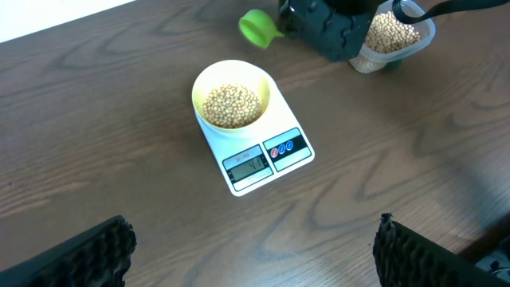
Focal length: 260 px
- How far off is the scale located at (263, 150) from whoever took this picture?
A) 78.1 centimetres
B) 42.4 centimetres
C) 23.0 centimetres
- B
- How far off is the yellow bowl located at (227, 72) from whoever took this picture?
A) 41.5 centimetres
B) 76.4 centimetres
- A
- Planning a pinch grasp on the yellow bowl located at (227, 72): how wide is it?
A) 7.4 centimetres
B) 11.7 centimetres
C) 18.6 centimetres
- B
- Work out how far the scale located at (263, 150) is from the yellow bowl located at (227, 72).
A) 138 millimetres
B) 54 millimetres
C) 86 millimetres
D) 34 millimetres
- A
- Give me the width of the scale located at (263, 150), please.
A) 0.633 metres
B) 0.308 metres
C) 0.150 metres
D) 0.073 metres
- C
